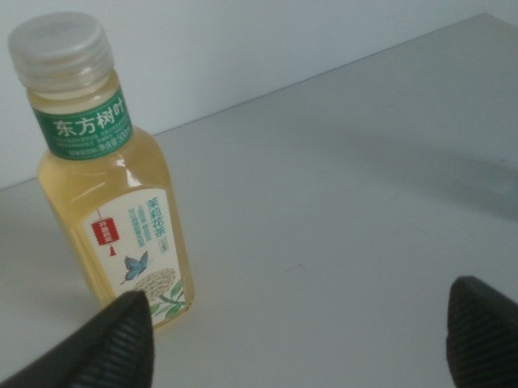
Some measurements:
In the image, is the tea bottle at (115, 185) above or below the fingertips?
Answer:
above
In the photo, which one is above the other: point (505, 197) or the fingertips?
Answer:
point (505, 197)
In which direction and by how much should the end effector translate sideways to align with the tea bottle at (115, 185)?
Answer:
left: 3.6 in
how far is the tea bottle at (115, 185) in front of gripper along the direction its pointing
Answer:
approx. 5.2 in
